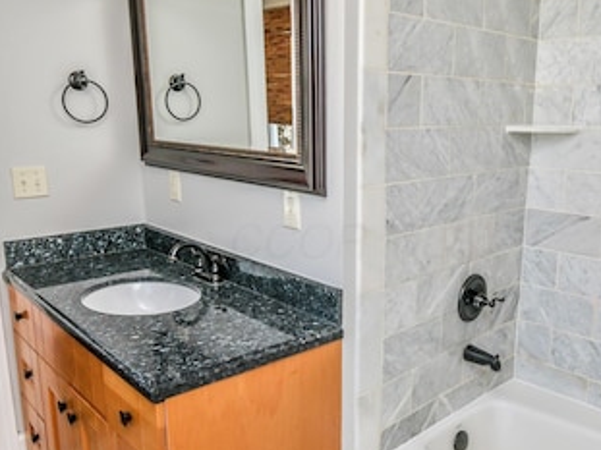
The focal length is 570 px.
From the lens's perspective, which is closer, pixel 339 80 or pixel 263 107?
pixel 339 80

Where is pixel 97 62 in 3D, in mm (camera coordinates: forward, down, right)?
(2288, -616, -760)

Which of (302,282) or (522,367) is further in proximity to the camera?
(522,367)

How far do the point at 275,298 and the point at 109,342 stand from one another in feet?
1.67

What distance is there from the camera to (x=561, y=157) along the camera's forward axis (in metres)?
1.95

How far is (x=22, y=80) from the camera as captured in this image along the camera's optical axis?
214cm

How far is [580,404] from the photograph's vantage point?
6.52 feet

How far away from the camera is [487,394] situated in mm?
2044

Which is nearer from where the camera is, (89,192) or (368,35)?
(368,35)

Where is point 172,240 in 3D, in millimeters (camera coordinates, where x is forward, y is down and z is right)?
(2299, 64, -487)

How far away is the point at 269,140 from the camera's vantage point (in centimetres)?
173

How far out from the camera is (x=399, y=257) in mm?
1605

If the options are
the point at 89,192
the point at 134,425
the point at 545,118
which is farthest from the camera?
the point at 89,192

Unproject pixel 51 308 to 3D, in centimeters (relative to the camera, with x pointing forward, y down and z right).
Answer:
(177, 25, -73)

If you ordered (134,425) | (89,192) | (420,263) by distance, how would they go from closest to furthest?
(134,425) < (420,263) < (89,192)

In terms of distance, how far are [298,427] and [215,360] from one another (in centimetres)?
34

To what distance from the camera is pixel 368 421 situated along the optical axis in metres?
1.64

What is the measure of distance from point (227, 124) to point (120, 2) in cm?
78

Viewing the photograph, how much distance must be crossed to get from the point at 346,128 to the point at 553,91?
944 mm

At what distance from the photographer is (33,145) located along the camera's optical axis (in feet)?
7.22

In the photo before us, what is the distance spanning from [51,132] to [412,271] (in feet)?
4.76

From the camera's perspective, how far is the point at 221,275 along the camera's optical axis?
1.99 metres

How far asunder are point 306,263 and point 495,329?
0.84m
